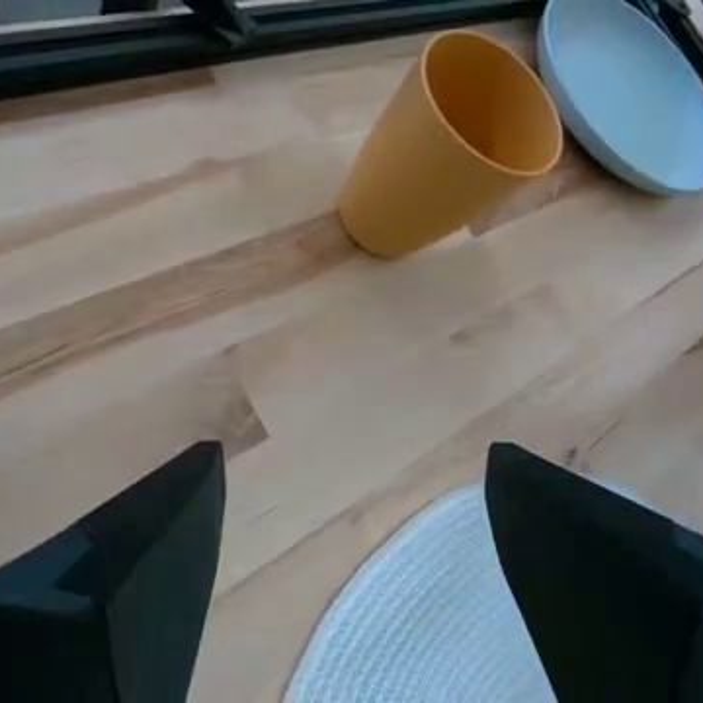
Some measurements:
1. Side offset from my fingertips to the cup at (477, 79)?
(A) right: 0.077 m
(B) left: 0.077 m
A
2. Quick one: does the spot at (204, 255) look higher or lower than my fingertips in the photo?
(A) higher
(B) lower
A
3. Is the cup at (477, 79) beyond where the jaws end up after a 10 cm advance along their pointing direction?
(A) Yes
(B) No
A
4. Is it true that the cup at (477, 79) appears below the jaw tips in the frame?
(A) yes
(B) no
B
